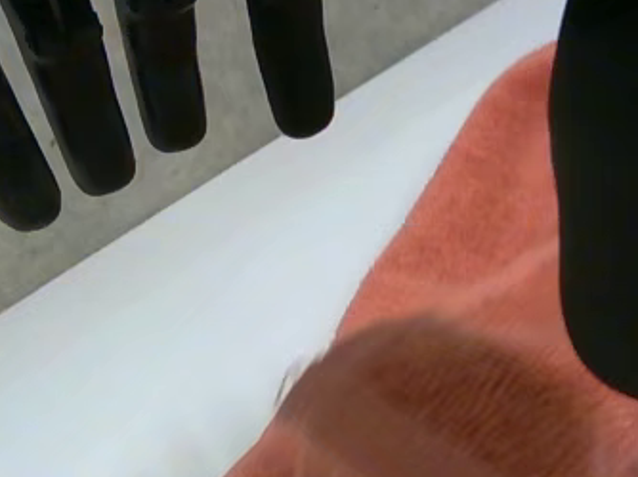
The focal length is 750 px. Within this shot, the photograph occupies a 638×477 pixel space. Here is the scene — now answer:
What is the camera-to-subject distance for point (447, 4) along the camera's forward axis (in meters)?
0.761

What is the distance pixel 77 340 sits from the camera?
50.4 cm

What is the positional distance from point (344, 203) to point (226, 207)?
142 millimetres

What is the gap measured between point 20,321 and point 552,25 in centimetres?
48.8

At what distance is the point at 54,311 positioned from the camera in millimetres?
582

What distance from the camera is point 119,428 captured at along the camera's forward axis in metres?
0.373

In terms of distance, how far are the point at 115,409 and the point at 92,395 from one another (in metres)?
0.033

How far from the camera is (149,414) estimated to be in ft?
1.216

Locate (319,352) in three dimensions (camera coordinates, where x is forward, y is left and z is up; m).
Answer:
(0.352, 0.000, -0.054)

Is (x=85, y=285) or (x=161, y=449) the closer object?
(x=161, y=449)

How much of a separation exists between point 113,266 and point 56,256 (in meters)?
0.080

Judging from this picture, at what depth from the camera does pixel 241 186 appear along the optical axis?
63.7cm

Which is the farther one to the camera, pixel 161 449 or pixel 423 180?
pixel 423 180

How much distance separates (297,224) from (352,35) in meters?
0.293

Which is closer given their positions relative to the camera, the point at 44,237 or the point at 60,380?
the point at 60,380

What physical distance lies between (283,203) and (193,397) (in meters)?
0.213

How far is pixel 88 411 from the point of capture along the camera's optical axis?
1.330 ft

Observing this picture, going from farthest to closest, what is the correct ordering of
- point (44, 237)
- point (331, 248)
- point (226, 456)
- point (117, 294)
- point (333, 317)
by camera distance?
point (44, 237) → point (117, 294) → point (331, 248) → point (333, 317) → point (226, 456)

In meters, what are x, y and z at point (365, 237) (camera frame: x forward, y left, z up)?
(0.435, -0.026, 0.000)

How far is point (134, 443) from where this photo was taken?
0.354 metres

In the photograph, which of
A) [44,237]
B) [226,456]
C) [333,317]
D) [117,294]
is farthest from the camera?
[44,237]

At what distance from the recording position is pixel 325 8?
712mm

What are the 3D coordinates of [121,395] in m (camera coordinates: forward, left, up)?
(0.403, 0.109, -0.087)
